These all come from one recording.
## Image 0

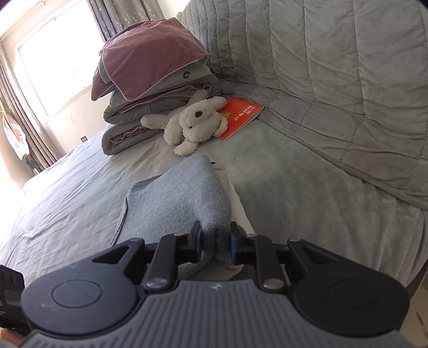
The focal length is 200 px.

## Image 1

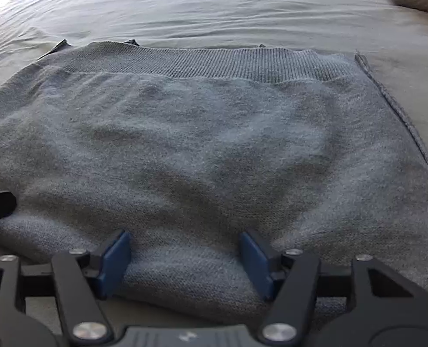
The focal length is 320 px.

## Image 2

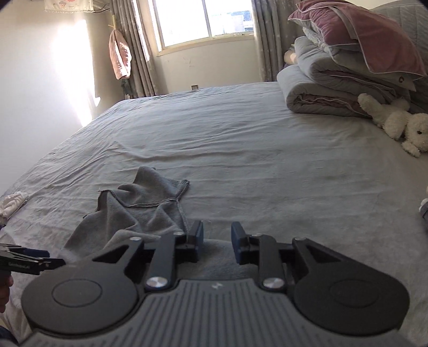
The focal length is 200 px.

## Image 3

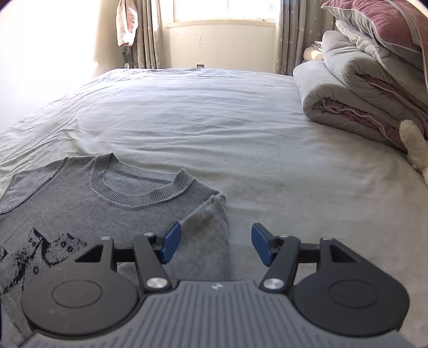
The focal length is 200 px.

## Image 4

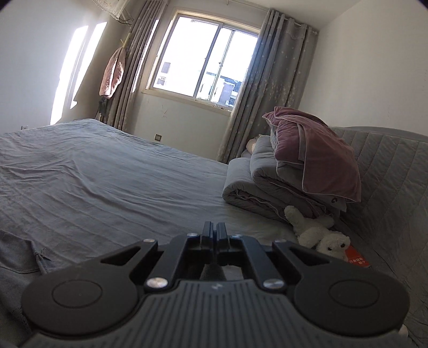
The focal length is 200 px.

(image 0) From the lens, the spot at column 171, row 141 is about 62.5 centimeters away.
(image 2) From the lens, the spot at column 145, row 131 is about 79.7 centimeters away.
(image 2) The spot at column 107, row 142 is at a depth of 77.6 centimeters.
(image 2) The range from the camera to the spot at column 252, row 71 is 216.2 centimeters.
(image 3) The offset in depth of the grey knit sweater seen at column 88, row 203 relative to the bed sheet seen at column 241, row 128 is -19.4 centimeters.
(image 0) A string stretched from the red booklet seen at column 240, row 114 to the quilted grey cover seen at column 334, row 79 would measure 31.6 centimeters.
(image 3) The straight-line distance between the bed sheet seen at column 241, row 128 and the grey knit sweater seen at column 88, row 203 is 34.5 centimeters.
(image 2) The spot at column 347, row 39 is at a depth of 37.7 centimeters.
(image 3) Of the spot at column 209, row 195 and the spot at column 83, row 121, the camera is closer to the spot at column 209, row 195.
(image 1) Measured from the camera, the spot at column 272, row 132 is 20.9 centimeters away.
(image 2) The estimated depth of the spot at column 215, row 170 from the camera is 44.6 centimeters.
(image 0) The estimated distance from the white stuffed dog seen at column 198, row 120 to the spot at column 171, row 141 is 13.1 centimeters.
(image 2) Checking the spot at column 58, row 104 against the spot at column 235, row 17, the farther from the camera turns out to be the spot at column 235, row 17.
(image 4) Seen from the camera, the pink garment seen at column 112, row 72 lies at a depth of 203.1 centimeters.
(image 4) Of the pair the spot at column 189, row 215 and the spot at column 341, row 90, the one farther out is the spot at column 341, row 90.
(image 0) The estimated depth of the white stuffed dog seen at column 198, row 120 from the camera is 54.3 centimeters.
